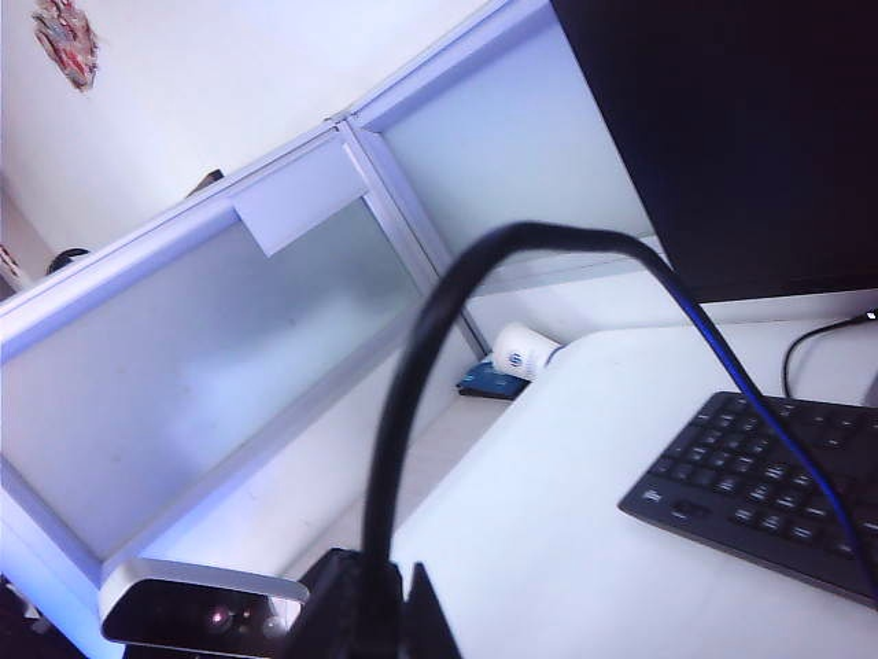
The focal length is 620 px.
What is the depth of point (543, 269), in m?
0.795
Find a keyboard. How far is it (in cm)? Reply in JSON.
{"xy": [727, 486], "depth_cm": 42.9}
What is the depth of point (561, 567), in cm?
47.5
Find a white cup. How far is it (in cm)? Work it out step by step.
Location: (523, 350)
Opposite edges: (511, 374), (534, 330)
Size in the image = sqrt((534 - 511)^2 + (374 - 330)^2) = 50 px
Actual size: about 6.6 cm
Depth = focal length * actual size / size in the image = 620 * 6.6 / 50 = 81.8 cm
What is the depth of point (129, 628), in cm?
21.3
